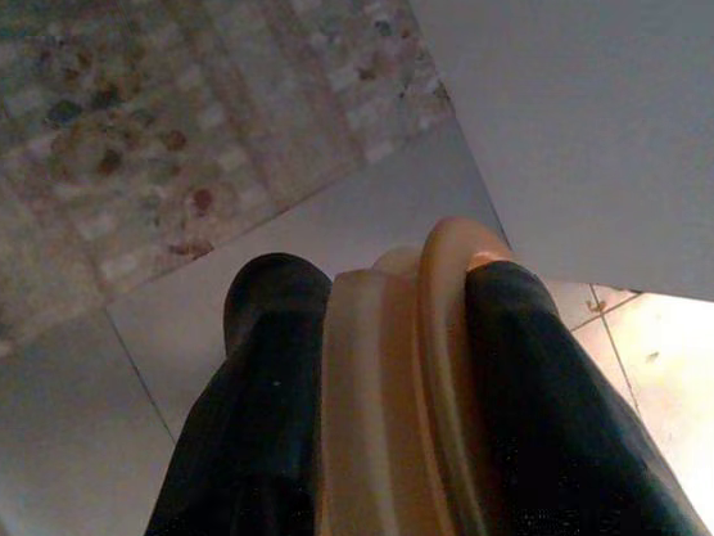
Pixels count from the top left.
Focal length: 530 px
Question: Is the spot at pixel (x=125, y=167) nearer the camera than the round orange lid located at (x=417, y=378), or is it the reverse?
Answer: the round orange lid located at (x=417, y=378)

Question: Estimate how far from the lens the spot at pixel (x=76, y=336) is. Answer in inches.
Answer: approximately 24.6 in

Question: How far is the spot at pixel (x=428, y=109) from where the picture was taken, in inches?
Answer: approximately 26.7 in

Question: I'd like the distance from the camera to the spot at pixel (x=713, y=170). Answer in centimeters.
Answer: approximately 34.4 cm

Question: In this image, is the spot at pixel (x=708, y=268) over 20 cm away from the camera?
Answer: yes

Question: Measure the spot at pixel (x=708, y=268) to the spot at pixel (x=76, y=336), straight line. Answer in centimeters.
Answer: approximately 65.4 cm

